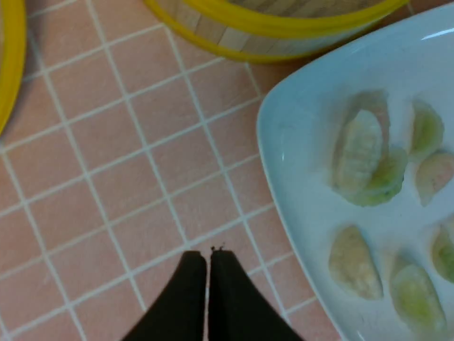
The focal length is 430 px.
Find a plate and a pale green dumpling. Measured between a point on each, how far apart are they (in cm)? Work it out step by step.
Plate: pixel (427, 59), depth ≈ 34.8 cm
Pale green dumpling: pixel (417, 304), depth ≈ 32.2 cm
Gap in the image plane ≈ 19.2 cm
Depth gap = 34.8 - 32.2 = 2.6 cm
Distance = √(gap in the image plane² + depth gap²) = √(19.2² + 2.6²) = 19.4 cm
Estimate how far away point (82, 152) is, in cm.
31.9
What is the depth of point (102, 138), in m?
0.321
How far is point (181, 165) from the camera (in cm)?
32.8
